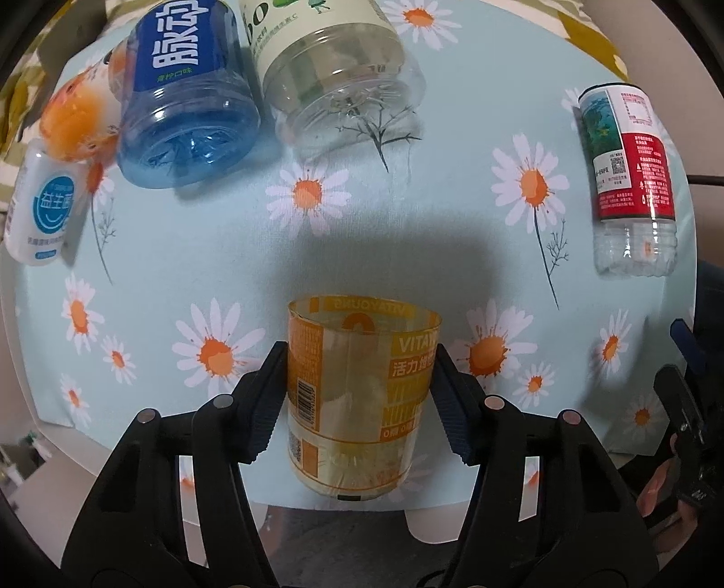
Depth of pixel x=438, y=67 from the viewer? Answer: 4.8 inches
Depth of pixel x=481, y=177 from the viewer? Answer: 5.2 inches
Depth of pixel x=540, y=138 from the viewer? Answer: 5.2 inches
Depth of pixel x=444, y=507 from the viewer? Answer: 6.1 inches
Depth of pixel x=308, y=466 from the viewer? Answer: 3.6 inches
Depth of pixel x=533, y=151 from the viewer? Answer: 5.2 inches
